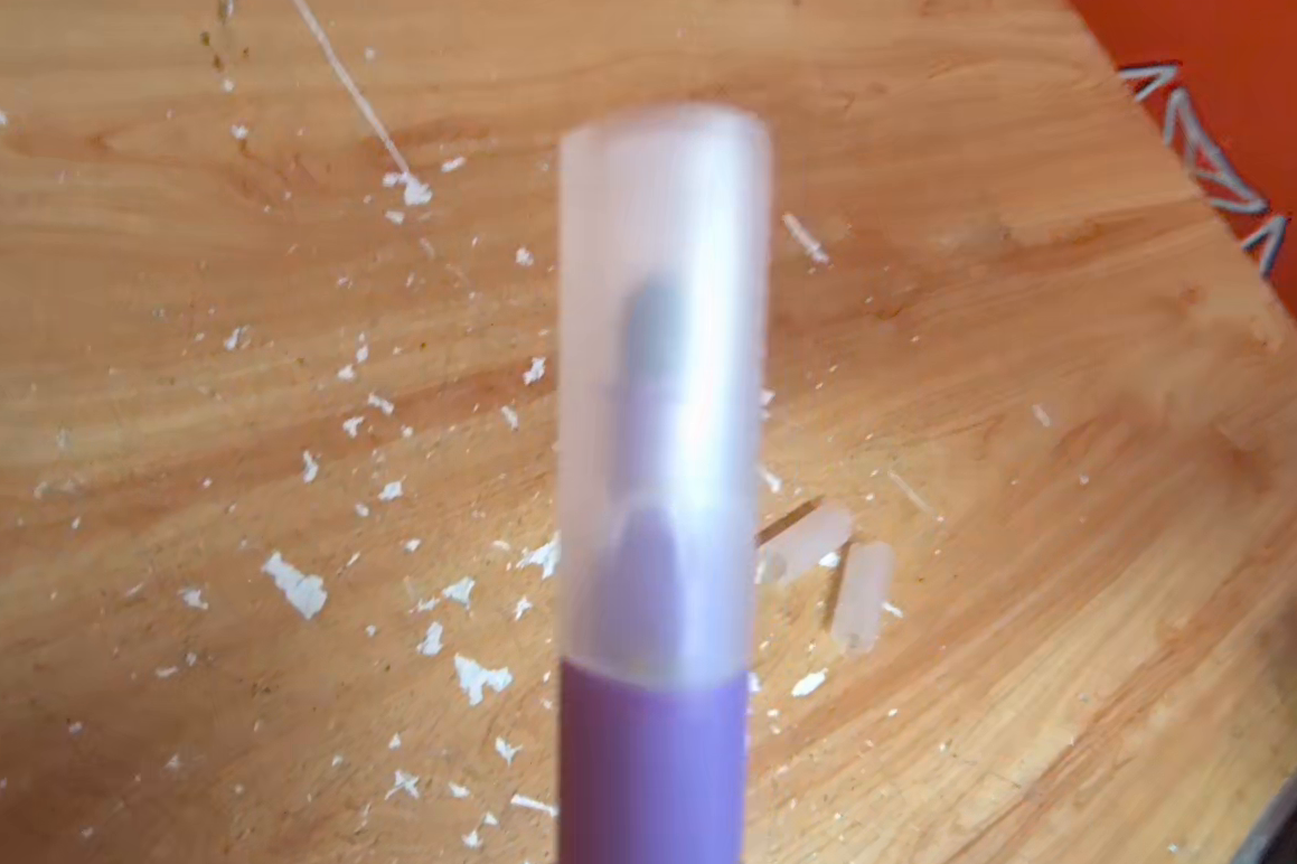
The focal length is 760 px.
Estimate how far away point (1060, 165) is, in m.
0.463
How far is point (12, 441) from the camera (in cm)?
19.6
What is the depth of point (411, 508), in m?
0.229
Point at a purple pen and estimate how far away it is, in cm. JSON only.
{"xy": [660, 174], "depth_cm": 4.8}
